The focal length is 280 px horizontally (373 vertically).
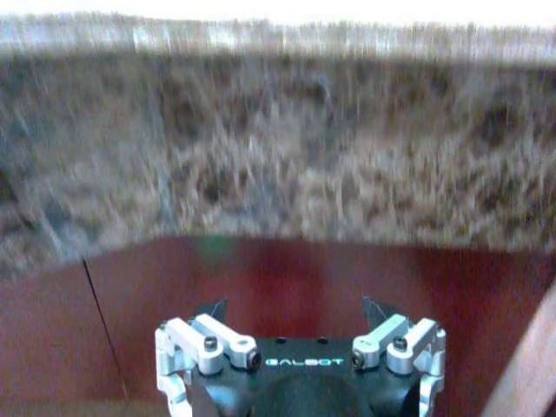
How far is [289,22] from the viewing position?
259 millimetres

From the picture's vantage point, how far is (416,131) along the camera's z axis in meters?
0.30

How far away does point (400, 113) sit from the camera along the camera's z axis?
0.968ft

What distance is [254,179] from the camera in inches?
13.20

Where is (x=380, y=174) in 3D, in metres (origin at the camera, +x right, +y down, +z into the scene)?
(0.115, -0.035, 0.325)

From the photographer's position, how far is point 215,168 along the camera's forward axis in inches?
13.09

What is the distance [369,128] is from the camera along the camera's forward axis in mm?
303

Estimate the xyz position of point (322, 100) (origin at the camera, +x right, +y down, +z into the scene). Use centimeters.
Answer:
(4.4, -8.9, 29.2)

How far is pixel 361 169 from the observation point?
323 mm

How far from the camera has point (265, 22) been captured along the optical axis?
0.852 feet

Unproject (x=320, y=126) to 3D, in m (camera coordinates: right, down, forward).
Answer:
(0.043, -0.071, 0.303)

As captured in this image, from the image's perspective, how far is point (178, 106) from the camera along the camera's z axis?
303 mm
